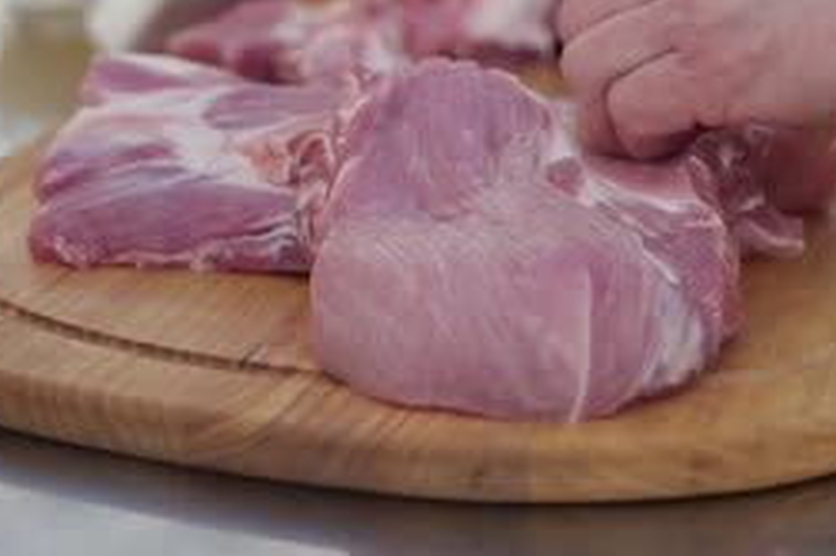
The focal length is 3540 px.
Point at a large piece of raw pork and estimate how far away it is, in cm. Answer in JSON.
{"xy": [507, 254], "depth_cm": 109.8}
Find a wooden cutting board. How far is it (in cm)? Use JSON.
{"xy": [314, 427], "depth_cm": 106.1}
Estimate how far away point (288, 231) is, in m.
1.184
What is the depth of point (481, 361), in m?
1.072
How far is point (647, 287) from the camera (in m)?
1.090
